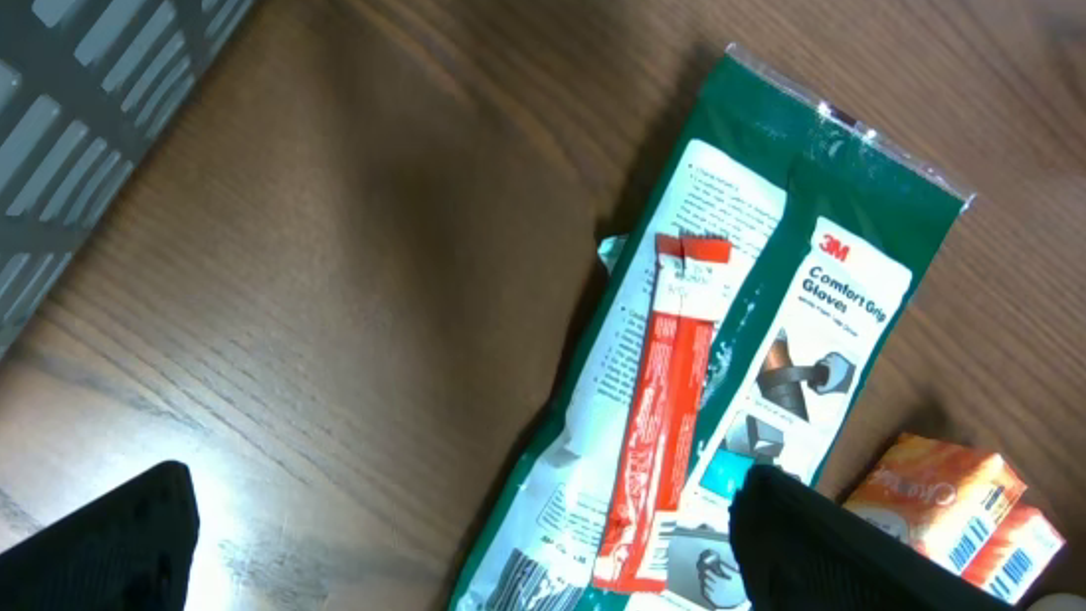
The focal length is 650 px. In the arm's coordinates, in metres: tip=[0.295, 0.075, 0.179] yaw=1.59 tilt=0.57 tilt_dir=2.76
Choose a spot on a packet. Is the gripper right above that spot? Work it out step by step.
Packet: pixel (1011, 560)
Spot straight below the gripper: (352, 377)
Offset right in the image ≈ 0.287 m
Offset up in the image ≈ -0.082 m
Image right, in the arm's axes = (cos(yaw), sin(yaw)) = (cos(1.59), sin(1.59)) = (-0.019, 1.000)
Image up, in the arm's axes = (-sin(yaw), cos(yaw)) = (-1.000, -0.019)
Move = offset right * image right + offset up * image up = 0.287 * (-0.019, 1.000) + (-0.082) * (-1.000, -0.019) = (0.077, 0.289) m
New position = tip + move = (0.295, 0.075) + (0.077, 0.289) = (0.372, 0.364) m
Distance to move = sqrt(0.077^2 + 0.289^2) = 0.299 m
Lined up (within 0.02 m)? 0.299 >= 0.02, so no
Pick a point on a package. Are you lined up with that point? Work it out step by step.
Package: pixel (786, 182)
Spot straight below the gripper: (352, 377)
Offset right in the image ≈ 0.179 m
Offset up in the image ≈ 0.085 m
Image right, in the arm's axes = (cos(yaw), sin(yaw)) = (cos(1.59), sin(1.59)) = (-0.019, 1.000)
Image up, in the arm's axes = (-sin(yaw), cos(yaw)) = (-1.000, -0.019)
Move = offset right * image right + offset up * image up = 0.179 * (-0.019, 1.000) + 0.085 * (-1.000, -0.019) = (-0.088, 0.177) m
New position = tip + move = (0.295, 0.075) + (-0.088, 0.177) = (0.207, 0.252) m
Distance to move = sqrt((-0.088)^2 + 0.177^2) = 0.198 m
Lined up (within 0.02 m)? 0.198 >= 0.02, so no
